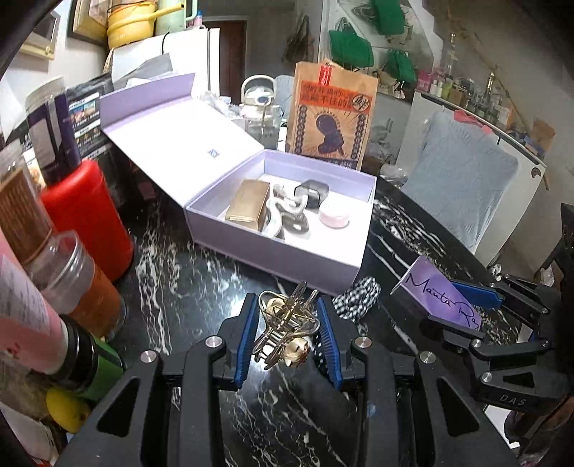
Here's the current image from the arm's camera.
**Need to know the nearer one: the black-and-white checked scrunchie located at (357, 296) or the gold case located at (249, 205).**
the black-and-white checked scrunchie

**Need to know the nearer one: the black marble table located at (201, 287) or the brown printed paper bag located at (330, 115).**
the black marble table

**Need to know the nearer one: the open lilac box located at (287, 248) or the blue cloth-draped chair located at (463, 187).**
the open lilac box

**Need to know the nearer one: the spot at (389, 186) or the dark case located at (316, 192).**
the dark case located at (316, 192)

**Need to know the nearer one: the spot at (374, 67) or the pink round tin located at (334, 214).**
the pink round tin located at (334, 214)

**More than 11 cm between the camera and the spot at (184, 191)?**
yes

